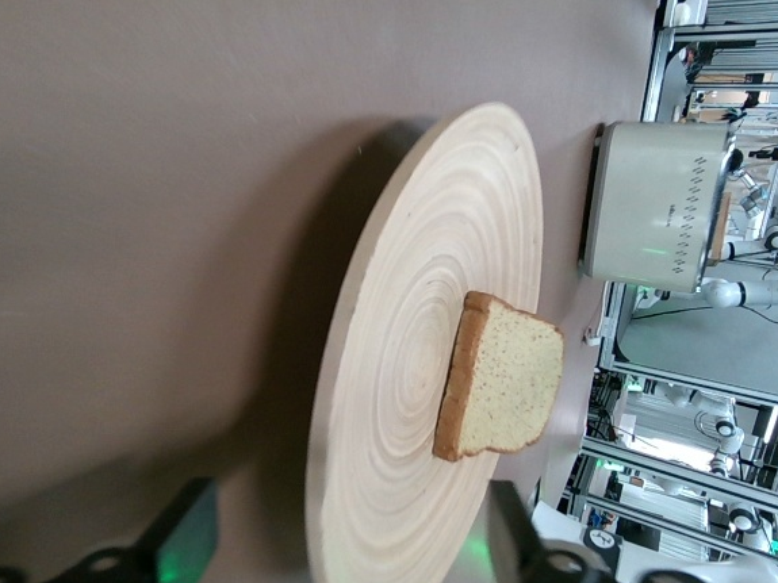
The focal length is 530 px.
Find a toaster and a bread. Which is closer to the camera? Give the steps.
Toaster: at (654, 204), depth ≈ 74.8 cm
Bread: at (505, 394), depth ≈ 38.0 cm
Comparison: 38.0 < 74.8
Closer: bread
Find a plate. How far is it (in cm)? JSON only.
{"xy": [410, 318], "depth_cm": 28.5}
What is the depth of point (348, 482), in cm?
24.4
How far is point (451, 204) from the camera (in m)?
0.281
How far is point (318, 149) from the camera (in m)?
0.220
